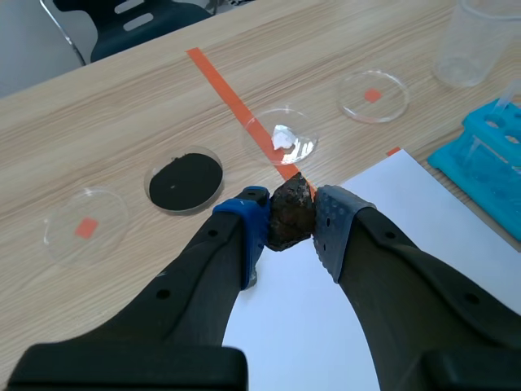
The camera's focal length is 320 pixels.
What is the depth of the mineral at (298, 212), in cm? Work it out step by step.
True size: about 1.9 cm
Edge pixels: (270, 210), (315, 214)
Apparent size = sqrt((315 - 270)^2 + (214 - 210)^2) = 45 px
Distance from the camera = focal length * true size / apparent size = 320 * 1.9 / 45 = 13.5 cm
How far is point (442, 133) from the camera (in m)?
0.371
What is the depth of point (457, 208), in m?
0.318
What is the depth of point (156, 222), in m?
0.330
